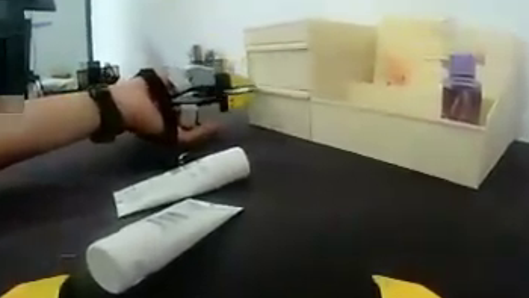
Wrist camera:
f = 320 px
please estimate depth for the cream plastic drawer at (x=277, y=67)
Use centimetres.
roughly 41.4 cm

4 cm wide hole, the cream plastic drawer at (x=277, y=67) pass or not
nope

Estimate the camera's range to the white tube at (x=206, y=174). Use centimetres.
roughly 25.6 cm

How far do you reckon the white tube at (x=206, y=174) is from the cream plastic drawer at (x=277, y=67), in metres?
roughly 0.217 m

